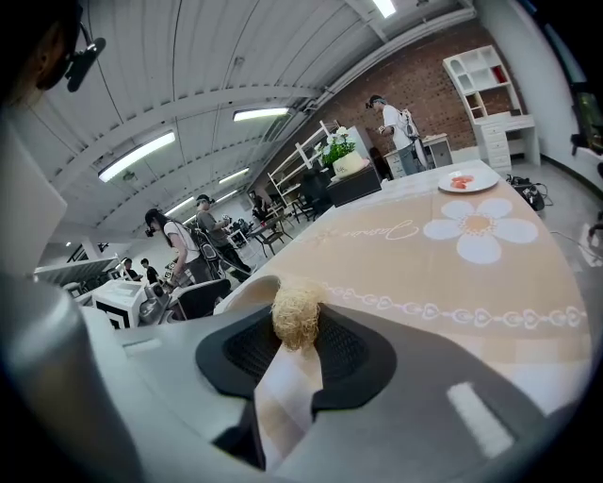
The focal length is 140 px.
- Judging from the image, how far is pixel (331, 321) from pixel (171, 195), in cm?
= 505.3
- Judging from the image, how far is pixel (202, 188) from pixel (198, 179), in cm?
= 38.3
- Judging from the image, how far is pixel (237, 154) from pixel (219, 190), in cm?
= 133.4
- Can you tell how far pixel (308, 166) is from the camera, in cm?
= 351.5
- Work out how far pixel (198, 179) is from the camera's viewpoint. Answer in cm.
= 357.6
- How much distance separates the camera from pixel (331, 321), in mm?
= 81
